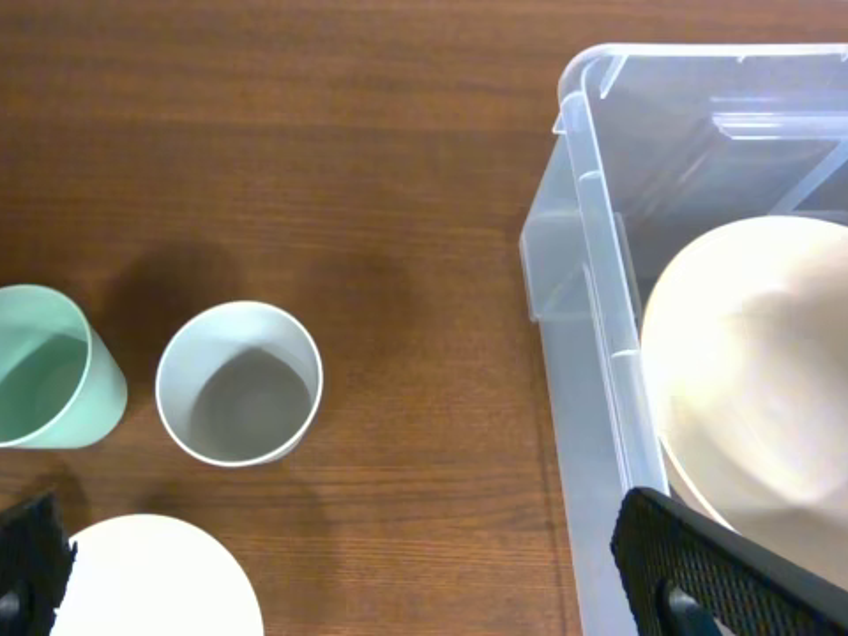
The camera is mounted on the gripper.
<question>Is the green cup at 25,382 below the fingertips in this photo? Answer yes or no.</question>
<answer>No.</answer>
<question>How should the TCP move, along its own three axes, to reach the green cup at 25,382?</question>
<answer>Left 186 mm; down 105 mm; forward 207 mm.</answer>
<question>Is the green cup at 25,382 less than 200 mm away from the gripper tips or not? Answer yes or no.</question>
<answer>No.</answer>
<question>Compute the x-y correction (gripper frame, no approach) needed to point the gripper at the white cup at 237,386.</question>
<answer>Left 67 mm; down 117 mm.</answer>
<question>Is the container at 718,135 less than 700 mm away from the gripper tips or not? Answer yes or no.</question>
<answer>Yes.</answer>
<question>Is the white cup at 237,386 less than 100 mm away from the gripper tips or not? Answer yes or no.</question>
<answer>No.</answer>
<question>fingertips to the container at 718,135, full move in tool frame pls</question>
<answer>Right 200 mm; up 26 mm; forward 250 mm.</answer>
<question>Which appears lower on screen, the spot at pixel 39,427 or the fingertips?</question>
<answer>The fingertips.</answer>
